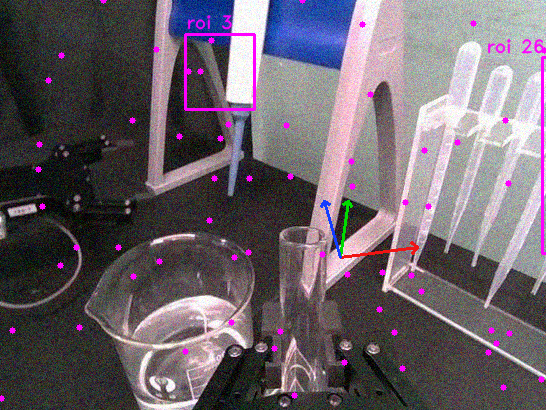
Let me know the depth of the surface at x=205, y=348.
About 21.2 cm.
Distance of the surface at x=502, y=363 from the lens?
About 31.0 cm.
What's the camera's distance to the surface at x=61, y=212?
About 34.8 cm.
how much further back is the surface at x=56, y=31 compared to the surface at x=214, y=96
About 8.9 cm.
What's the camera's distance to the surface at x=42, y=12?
About 63.2 cm.
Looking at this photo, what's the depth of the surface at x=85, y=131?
About 70.9 cm.
